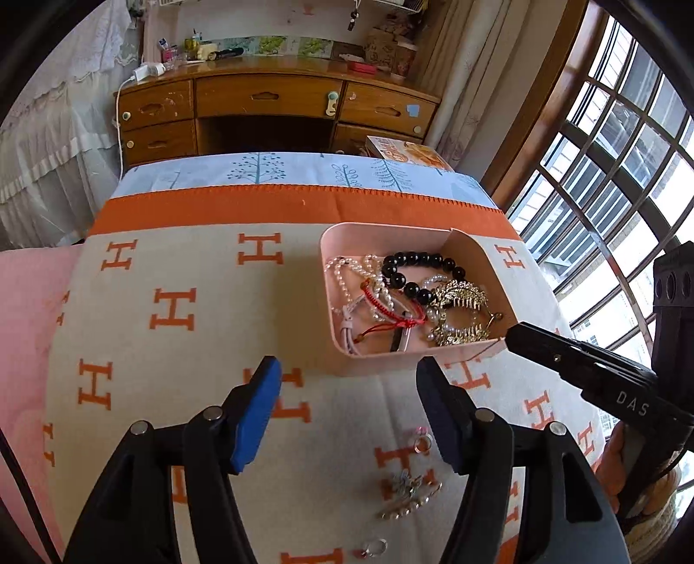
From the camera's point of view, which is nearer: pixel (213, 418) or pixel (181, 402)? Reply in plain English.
For pixel (213, 418) versus pixel (181, 402), closer to the camera is pixel (213, 418).

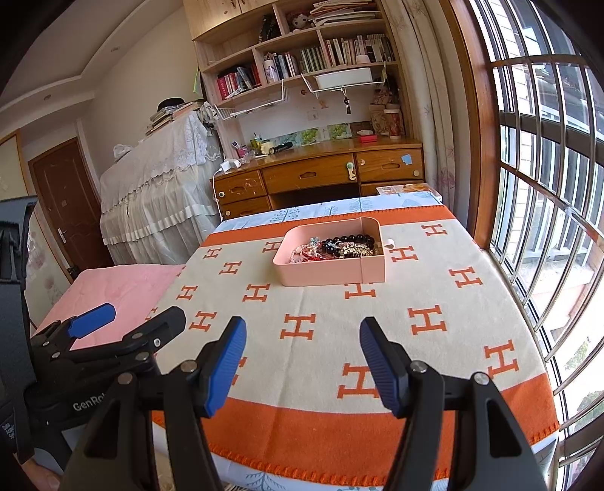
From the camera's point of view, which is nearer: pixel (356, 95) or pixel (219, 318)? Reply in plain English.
For pixel (356, 95) versus pixel (219, 318), closer to the camera is pixel (219, 318).

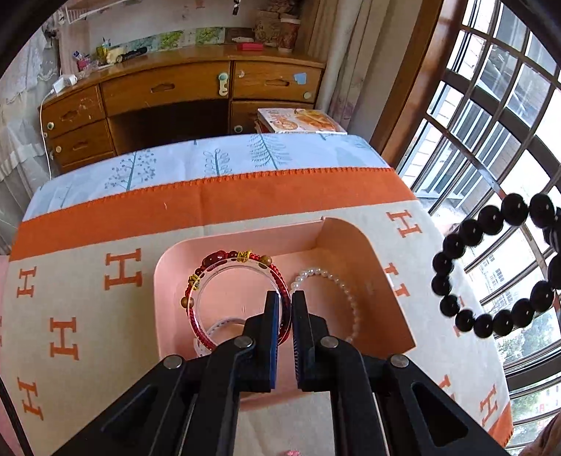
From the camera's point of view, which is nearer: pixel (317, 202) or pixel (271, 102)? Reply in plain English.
For pixel (317, 202) versus pixel (271, 102), closer to the camera is pixel (317, 202).

